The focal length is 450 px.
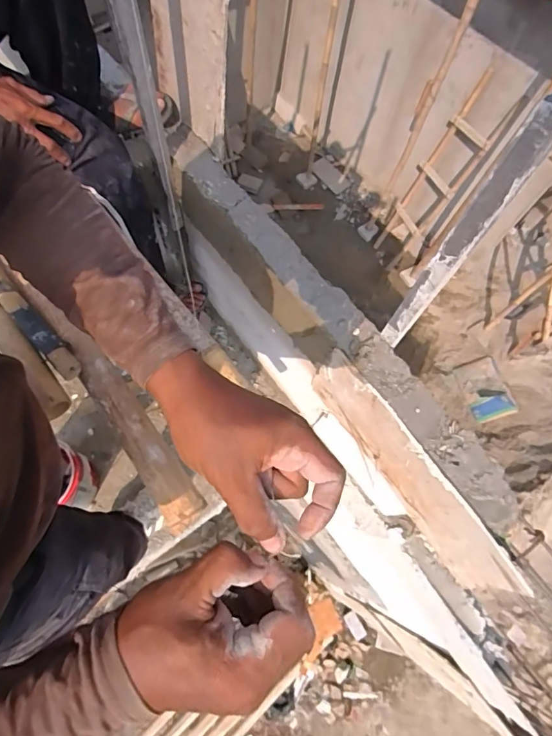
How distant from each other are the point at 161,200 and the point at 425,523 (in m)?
0.92

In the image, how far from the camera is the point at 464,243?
1.751 feet

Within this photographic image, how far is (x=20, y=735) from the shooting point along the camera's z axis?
0.831ft

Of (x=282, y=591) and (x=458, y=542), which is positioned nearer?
(x=282, y=591)

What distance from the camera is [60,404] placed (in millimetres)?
625

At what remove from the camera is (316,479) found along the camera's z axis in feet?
1.03

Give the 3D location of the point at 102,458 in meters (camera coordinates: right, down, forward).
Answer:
(-0.488, 0.249, 1.243)

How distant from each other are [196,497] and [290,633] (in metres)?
0.38

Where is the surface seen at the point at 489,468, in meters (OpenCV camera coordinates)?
(0.339, 0.158, 0.763)

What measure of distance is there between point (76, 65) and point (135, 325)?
29.23 inches

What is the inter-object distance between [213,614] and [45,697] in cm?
10.2

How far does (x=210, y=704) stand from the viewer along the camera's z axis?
0.860ft

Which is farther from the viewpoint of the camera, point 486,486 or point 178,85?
point 178,85

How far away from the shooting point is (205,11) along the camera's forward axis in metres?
0.69

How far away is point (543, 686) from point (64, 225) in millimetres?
1488

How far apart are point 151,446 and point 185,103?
72.7 centimetres

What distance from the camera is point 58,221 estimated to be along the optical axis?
0.33 m

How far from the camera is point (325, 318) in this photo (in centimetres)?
81.6

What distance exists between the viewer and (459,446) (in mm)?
772

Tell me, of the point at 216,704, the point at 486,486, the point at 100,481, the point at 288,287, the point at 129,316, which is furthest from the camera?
the point at 100,481

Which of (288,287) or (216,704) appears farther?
(288,287)

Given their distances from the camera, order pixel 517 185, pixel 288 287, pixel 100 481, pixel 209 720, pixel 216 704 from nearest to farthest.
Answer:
pixel 216 704
pixel 517 185
pixel 288 287
pixel 100 481
pixel 209 720

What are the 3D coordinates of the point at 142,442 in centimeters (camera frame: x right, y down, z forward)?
(-19.0, 10.3, 63.3)
